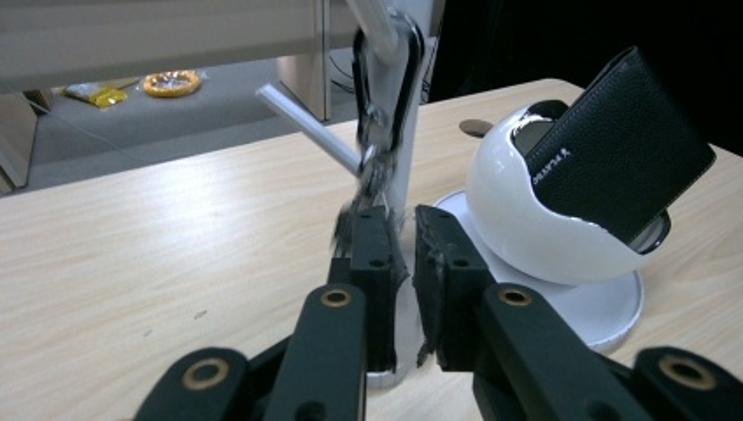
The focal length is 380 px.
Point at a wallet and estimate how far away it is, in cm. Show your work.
Pixel: (621, 155)
Opposite edges: (571, 106), (669, 204)
Size in pixels = √((669 − 571)² + (204 − 106)²) = 139 px
Physical size ≈ 8.9 cm
Distance from the camera = focal length × physical size / size in pixels = 380 × 8.9 / 139 = 24.3 cm
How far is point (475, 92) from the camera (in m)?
1.385
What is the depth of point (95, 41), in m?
1.186
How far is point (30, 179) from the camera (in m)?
1.371
